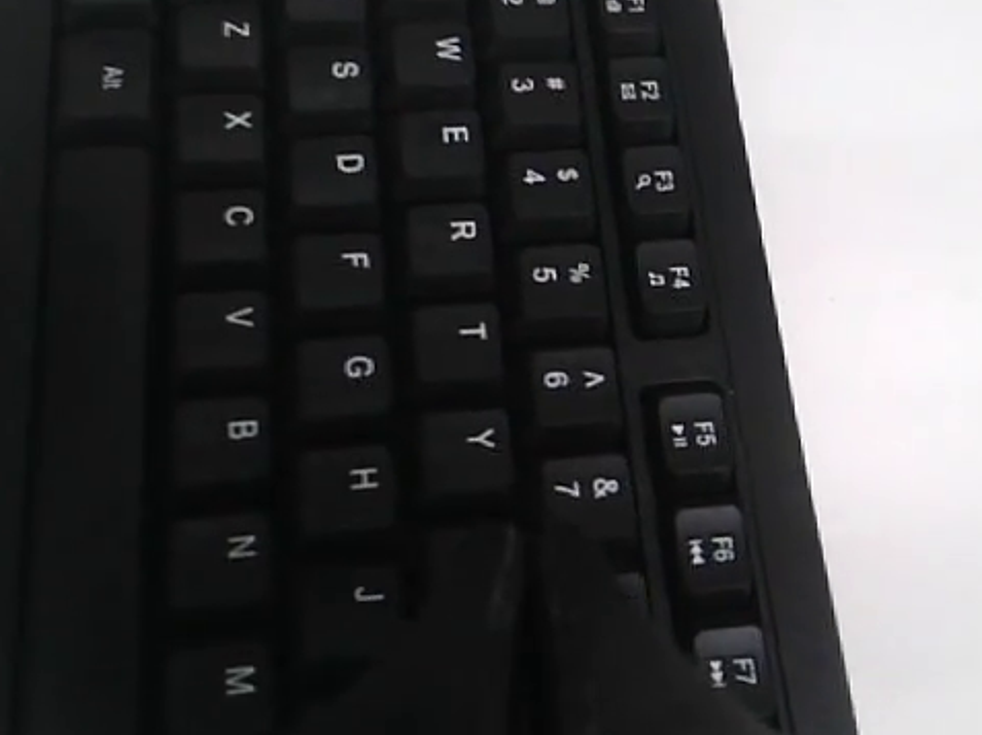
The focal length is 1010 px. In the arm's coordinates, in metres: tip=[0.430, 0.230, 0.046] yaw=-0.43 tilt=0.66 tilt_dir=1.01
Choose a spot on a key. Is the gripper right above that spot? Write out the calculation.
Key: at (221, 558)
Where the gripper would land: (496, 653)
Gap right in the image ≈ -0.043 m
Gap up in the image ≈ 0.014 m
Image right, in the arm's axes = (cos(yaw), sin(yaw)) = (cos(-0.43), sin(-0.43)) = (0.909, -0.417)
Image up, in the arm's axes = (-sin(yaw), cos(yaw)) = (0.417, 0.909)
Move = gap right × image right + gap up × image up = -0.043 × (0.909, -0.417) + 0.014 × (0.417, 0.909) = (-0.033, 0.031) m
Target = tip + move = (0.430, 0.230) + (-0.033, 0.031) = (0.397, 0.261) m
Length of the move = √((-0.033)² + 0.031²) = 0.045 m
Lined up (within 0.02 m)? 0.045 ≥ 0.02, so no
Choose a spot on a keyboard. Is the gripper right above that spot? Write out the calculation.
Keyboard: at (348, 252)
Where the gripper would land: (496, 653)
Gap right in the image ≈ -0.026 m
Gap up in the image ≈ 0.065 m
Image right, in the arm's axes = (cos(yaw), sin(yaw)) = (cos(-0.43), sin(-0.43)) = (0.909, -0.417)
Image up, in the arm's axes = (-sin(yaw), cos(yaw)) = (0.417, 0.909)
Move = gap right × image right + gap up × image up = -0.026 × (0.909, -0.417) + 0.065 × (0.417, 0.909) = (0.003, 0.070) m
Target = tip + move = (0.430, 0.230) + (0.003, 0.070) = (0.433, 0.300) m
Length of the move = √(0.003² + 0.070²) = 0.070 m
Lined up (within 0.02 m)? 0.070 ≥ 0.02, so no
